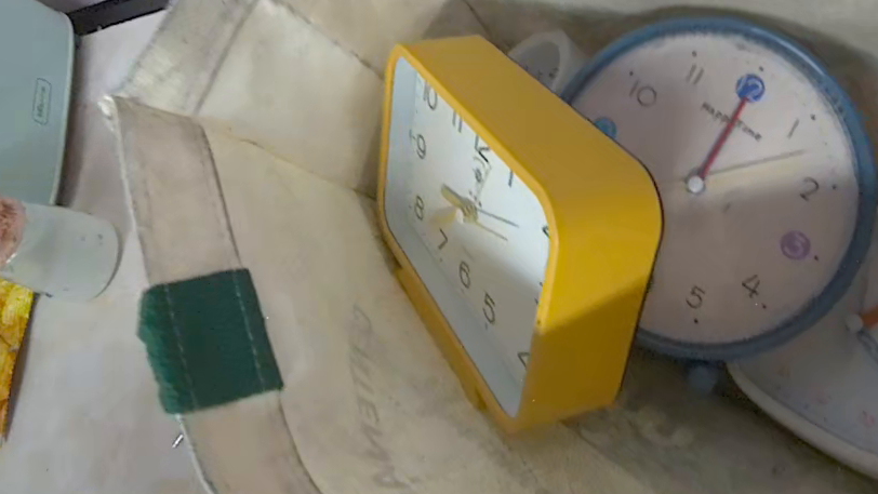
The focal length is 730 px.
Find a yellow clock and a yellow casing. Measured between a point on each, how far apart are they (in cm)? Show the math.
Yellow clock: at (521, 209), depth ~ 24.9 cm
Yellow casing: at (594, 190), depth ~ 23.7 cm
Gap across the image ~ 2.3 cm
Depth gap = 24.9 - 23.7 = 1.2 cm
Distance = sqrt(gap across the image**2 + depth gap**2) = sqrt(2.3**2 + 1.2**2) = 2.6 cm
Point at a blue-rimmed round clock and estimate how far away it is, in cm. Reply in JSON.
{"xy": [709, 96], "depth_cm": 29.2}
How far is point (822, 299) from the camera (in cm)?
26.4
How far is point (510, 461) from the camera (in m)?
0.268
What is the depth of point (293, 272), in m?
0.265
